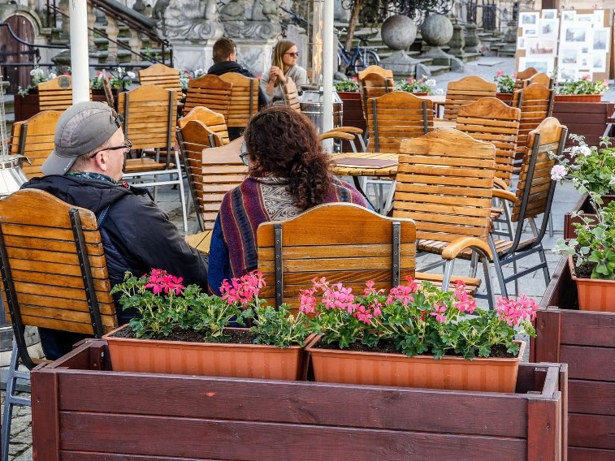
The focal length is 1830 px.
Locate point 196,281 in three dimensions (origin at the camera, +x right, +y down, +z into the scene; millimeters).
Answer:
(-354, 161, 5828)

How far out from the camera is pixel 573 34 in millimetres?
25433

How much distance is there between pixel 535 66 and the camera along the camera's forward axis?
2542 cm

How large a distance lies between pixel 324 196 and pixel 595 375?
3.54ft

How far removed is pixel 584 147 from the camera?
723cm

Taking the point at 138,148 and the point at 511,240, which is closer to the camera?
the point at 511,240

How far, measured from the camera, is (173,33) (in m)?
23.3

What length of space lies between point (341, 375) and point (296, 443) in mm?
225

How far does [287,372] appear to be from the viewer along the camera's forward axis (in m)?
3.85

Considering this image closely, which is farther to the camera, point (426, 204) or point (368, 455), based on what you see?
point (426, 204)

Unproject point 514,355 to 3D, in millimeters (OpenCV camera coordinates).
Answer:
(414, 251, 3656)

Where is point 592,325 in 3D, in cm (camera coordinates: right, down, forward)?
(80, 27, 515)

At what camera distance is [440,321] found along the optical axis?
12.2ft

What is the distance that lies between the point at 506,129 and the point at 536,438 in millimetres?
8276

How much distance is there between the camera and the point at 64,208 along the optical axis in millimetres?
5061

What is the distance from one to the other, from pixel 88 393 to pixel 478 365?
802 millimetres

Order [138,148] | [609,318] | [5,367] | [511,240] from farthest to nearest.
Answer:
1. [138,148]
2. [511,240]
3. [5,367]
4. [609,318]

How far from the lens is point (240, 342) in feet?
12.9

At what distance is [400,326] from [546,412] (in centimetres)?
48

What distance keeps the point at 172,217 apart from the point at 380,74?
6486mm

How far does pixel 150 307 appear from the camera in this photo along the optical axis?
4.04 m

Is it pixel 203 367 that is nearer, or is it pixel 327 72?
pixel 203 367

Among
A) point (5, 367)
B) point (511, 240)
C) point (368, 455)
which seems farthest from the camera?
point (511, 240)
